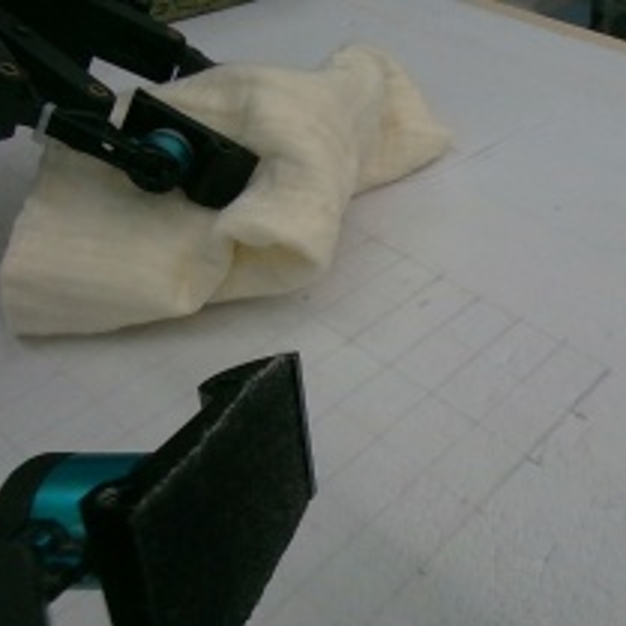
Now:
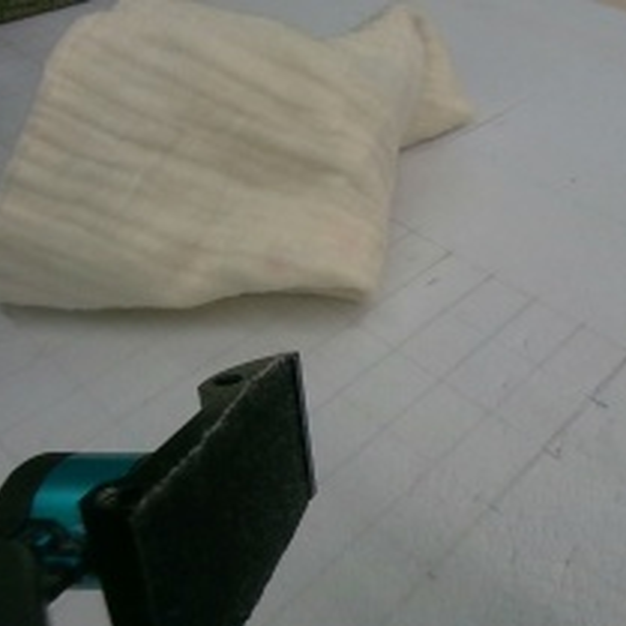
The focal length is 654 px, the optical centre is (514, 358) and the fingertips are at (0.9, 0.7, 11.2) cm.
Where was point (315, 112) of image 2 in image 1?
[284, 134]
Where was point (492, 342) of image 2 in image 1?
[479, 359]
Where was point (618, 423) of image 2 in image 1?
[595, 433]
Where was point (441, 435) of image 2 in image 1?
[431, 444]
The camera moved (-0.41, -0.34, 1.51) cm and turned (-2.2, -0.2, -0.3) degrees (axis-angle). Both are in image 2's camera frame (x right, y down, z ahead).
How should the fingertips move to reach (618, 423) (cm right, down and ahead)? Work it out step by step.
Match in image 1: (595, 433)
Lens distortion: small
With the camera's turn undone = (595, 433) rotated by (2.2, 0.2, 0.3) degrees = (597, 408)
Disparity in x = 597 - 618 = -21 px
Pixels from centre = 597 - 514 = 83 px
Depth = (focal length · move right - pixels from centre · move ahead) / disparity = (654 · (-0.41) - 83 · 1.51) / (-21) = (-268.14 - 125.33) / (-21) = -393.47 / (-21) = 18.7 cm
Right of the camera = (x - centre x) · depth / focal length = (618 - 514) · 18.7 / 654 = 3.0 cm
Down from the camera = (y - centre y) · depth / focal length = (423 - 358) · 18.7 / 654 = 1.9 cm
From the fingertips = (right, down, depth) - fingertips = (3.0, 1.9, 18.7) - (0.9, 0.7, 11.2) = (2.1, 1.2, 7.5) cm
Would the fingertips close on that exact spot? no
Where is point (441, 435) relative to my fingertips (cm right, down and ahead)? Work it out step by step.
Match in image 1: (431, 444)
Lens distortion: small
With the camera's turn undone = (431, 444) rotated by (2.2, 0.2, 0.3) degrees = (433, 418)
Disparity in y = 418 - 435 = -17 px
Pixels from centre = 418 - 358 = 60 px
Depth = (focal length · move down - pixels from centre · move ahead) / disparity = (654 · (-0.34) - 60 · 1.51) / (-17) = (-222.36 - 90.6) / (-17) = -312.96 / (-17) = 18.4 cm
Right of the camera = (x - centre x) · depth / focal length = (441 - 514) · 18.4 / 654 = -2.1 cm
Down from the camera = (y - centre y) · depth / focal length = (435 - 358) · 18.4 / 654 = 2.2 cm
From the fingertips = (right, down, depth) - fingertips = (-2.1, 2.2, 18.4) - (0.9, 0.7, 11.2) = (-3.0, 1.5, 7.2) cm
Would the fingertips close on that exact spot? no
